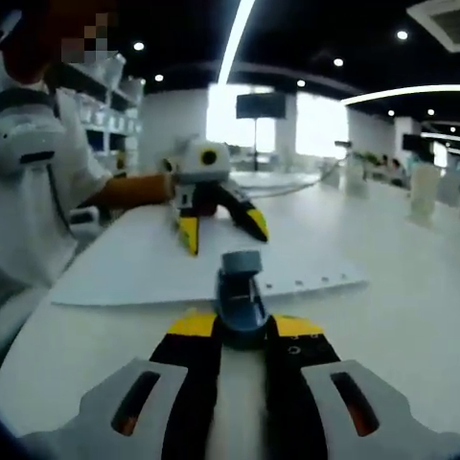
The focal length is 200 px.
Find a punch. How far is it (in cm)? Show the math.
Location: (241, 305)
Endpoints: (215, 302), (260, 296)
Size in pixels = √((260 − 215)² + (302 − 296)²) = 45 px
Actual size ≈ 2.8 cm
Depth = focal length × actual size / size in pixels = 200 × 2.8 / 45 = 12.4 cm
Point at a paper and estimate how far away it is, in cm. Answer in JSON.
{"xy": [171, 270], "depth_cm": 18.8}
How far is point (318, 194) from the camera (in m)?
0.559
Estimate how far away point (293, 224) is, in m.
0.317
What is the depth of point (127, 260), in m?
0.202
